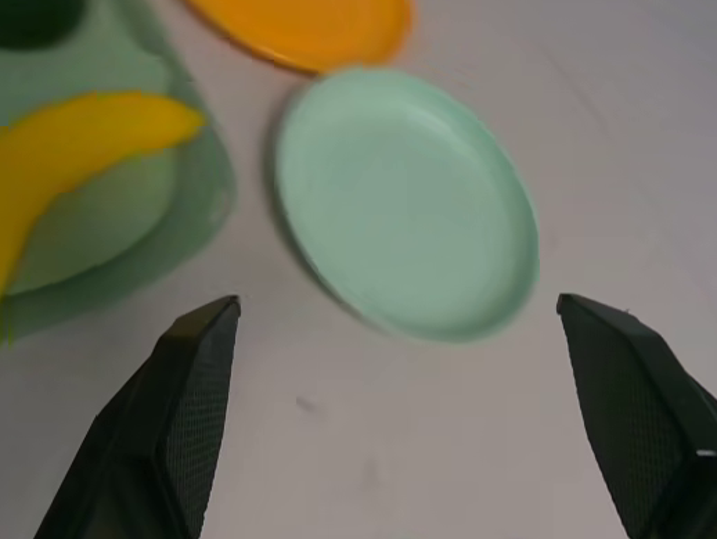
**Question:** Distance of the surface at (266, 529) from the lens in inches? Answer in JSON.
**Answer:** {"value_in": 10}

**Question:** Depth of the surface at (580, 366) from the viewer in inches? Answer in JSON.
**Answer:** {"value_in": 4}

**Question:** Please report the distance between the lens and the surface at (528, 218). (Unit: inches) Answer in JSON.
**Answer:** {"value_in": 14}

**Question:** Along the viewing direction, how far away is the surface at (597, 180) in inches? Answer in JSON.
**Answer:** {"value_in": 17}

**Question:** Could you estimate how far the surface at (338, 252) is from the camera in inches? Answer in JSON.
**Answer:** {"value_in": 12}

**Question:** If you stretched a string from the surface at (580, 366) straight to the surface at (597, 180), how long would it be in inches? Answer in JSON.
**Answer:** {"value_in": 14}

